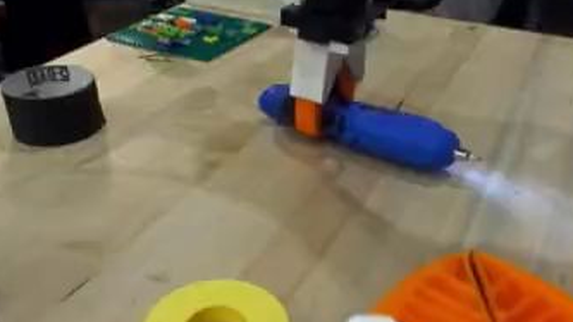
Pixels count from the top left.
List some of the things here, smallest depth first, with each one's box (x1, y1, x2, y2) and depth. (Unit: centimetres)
1. black tape roll: [2, 65, 105, 146], 57.5 cm
2. green puzzle board: [107, 7, 270, 62], 85.1 cm

